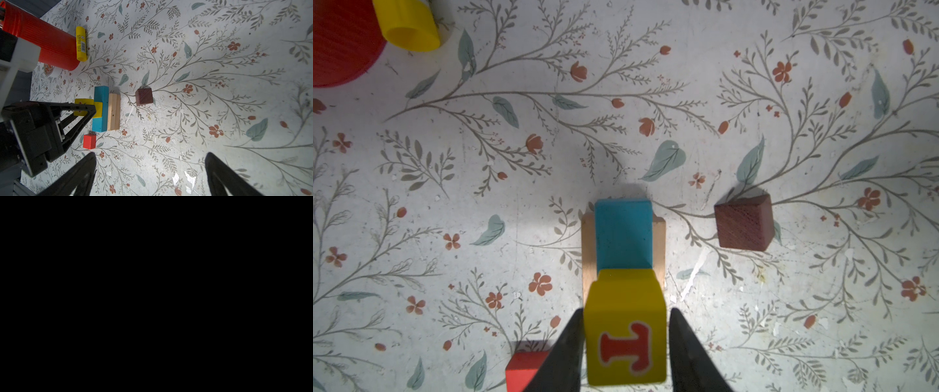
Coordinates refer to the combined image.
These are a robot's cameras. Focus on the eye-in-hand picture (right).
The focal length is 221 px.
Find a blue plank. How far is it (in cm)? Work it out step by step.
Pixel: (623, 234)
Edges: (595, 237), (652, 234)
Span in the image = sqrt((652 - 595)^2 + (237 - 234)^2) = 57 px
Physical span ≈ 2.9 cm
Distance from the camera = focal length * physical span / span in the image = 221 * 2.9 / 57 = 11.2 cm
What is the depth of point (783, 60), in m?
0.147
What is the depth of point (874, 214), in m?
0.159
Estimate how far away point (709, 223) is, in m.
0.158
